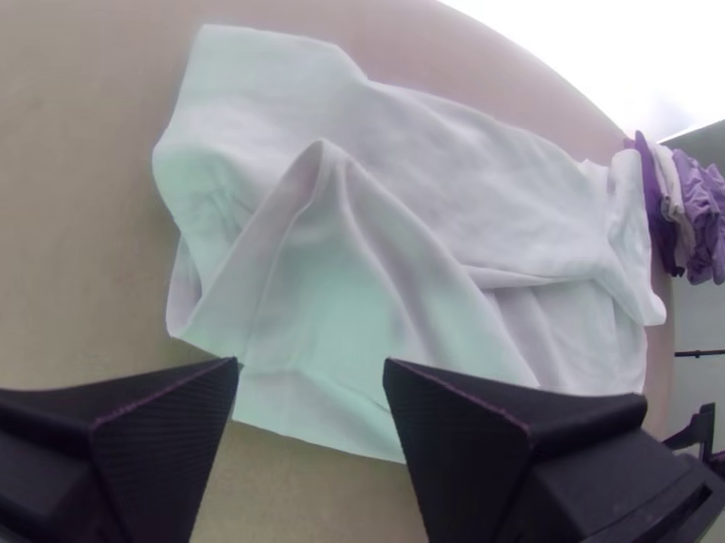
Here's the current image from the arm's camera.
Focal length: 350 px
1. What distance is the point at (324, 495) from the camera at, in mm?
157 mm
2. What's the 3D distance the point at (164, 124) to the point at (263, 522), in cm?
21.4 cm
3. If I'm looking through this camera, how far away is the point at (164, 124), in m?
0.145 m
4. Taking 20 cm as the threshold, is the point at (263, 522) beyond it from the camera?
no
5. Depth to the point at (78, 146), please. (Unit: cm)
12.2 cm
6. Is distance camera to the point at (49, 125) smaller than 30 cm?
yes
